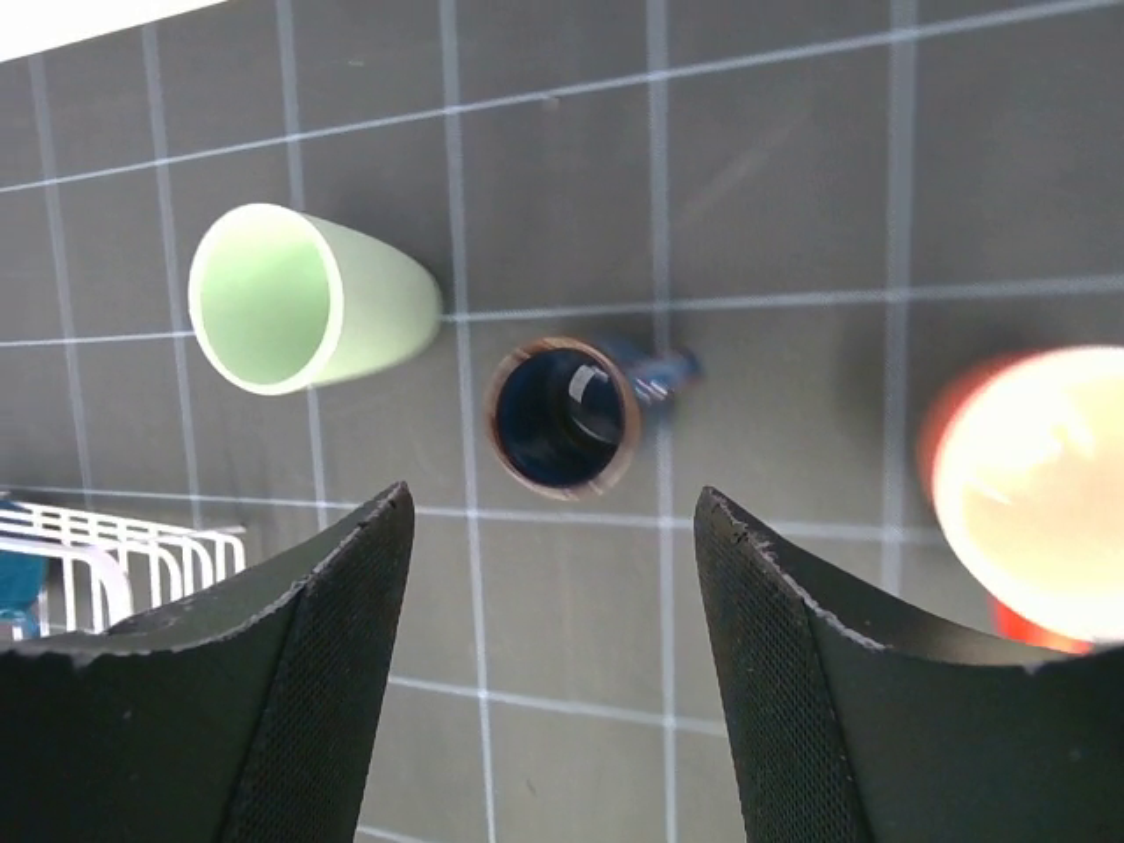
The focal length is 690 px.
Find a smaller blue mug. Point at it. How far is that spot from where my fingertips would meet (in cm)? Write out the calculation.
Where the fingertips would meet: at (551, 504), depth ≈ 14.9 cm
Smaller blue mug: at (568, 404), depth ≈ 34.5 cm
Forward = object depth − fingertip depth = 34.5 − 14.9 = 19.6 cm
Right of the fingertips ≈ 0.5 cm
Down from the fingertips ≈ -2.6 cm
Total distance = √(forward² + right² + down²) = √(19.6² + 0.5² + (-2.6)²) = 19.8 cm
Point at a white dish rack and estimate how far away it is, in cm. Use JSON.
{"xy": [108, 571], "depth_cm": 33.7}
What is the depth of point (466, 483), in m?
0.385
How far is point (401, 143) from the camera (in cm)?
37.2
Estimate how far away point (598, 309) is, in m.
0.346
